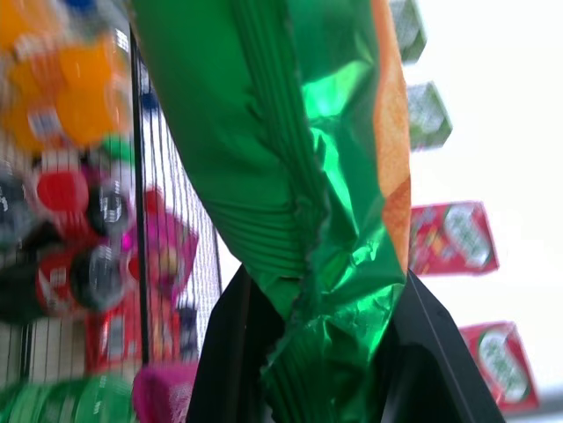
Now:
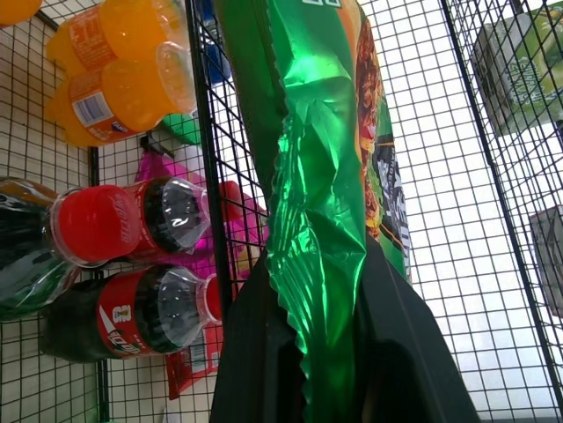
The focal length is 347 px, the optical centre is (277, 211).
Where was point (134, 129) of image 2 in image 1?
[80, 140]
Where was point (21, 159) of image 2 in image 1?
out of view
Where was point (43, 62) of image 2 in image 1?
[4, 77]
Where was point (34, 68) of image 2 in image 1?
out of view
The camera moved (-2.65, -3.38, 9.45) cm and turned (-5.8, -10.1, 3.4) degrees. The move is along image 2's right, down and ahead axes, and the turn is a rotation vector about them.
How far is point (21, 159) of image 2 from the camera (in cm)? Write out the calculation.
Match in image 1: out of view, so can't triangulate
Depth by eye ≈ 27.1 cm
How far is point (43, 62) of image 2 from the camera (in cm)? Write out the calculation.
Match in image 1: (4, 77)
Lens distortion: too large to triangulate
Depth by eye ≈ 31.2 cm
